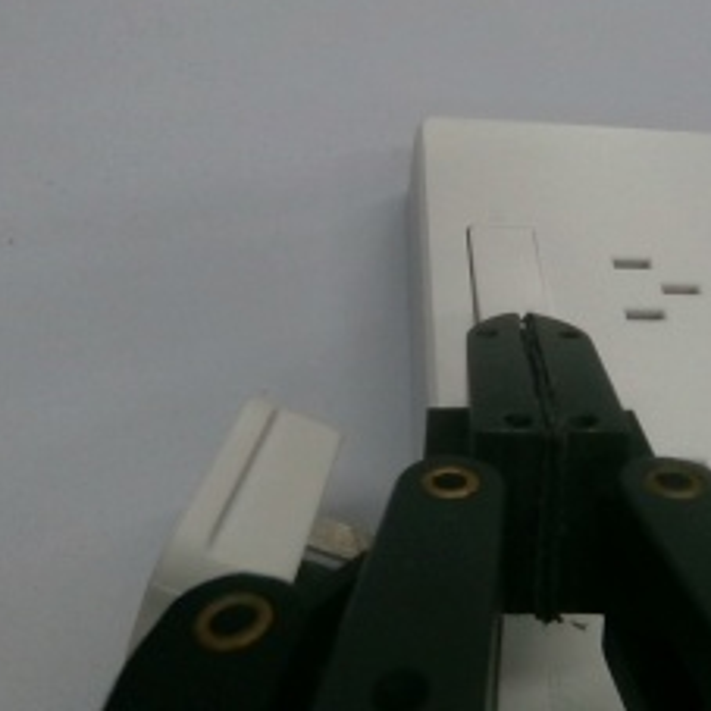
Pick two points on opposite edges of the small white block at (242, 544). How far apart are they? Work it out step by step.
Real span ≈ 1.6 cm
Endpoints: (183, 515), (295, 571)
Span in the image = √((295 - 183)² + (571 - 515)²) = 125 px
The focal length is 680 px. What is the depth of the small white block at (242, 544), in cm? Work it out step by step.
Depth = focal length × real span / span in the image = 680 × 1.6 / 125 = 8.7 cm
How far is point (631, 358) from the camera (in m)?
0.127
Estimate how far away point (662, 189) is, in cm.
15.3
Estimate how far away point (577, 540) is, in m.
0.078
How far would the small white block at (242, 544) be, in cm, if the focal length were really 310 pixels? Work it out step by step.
Depth = focal length × real span / span in the image = 310 × 1.6 / 125 = 4.0 cm
